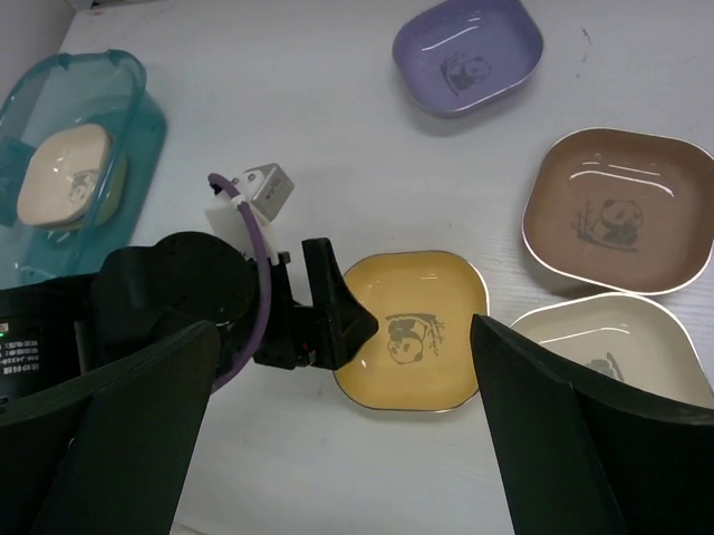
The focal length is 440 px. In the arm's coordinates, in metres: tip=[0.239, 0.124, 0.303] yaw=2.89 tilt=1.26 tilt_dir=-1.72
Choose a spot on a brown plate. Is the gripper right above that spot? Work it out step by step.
Brown plate: pixel (619, 212)
Where the gripper would land: (450, 395)
Offset right in the image ≈ 0.165 m
Offset up in the image ≈ 0.153 m
Image right, in the arm's axes = (cos(yaw), sin(yaw)) = (cos(2.89), sin(2.89)) = (-0.969, 0.249)
Image up, in the arm's axes = (-sin(yaw), cos(yaw)) = (-0.249, -0.969)
Move = offset right * image right + offset up * image up = 0.165 * (-0.969, 0.249) + 0.153 * (-0.249, -0.969) = (-0.198, -0.107) m
New position = tip + move = (0.239, 0.124) + (-0.198, -0.107) = (0.041, 0.017) m
Length of the move = sqrt((-0.198)^2 + (-0.107)^2) = 0.225 m
Lined up (within 0.02 m)? 0.225 >= 0.02, so no
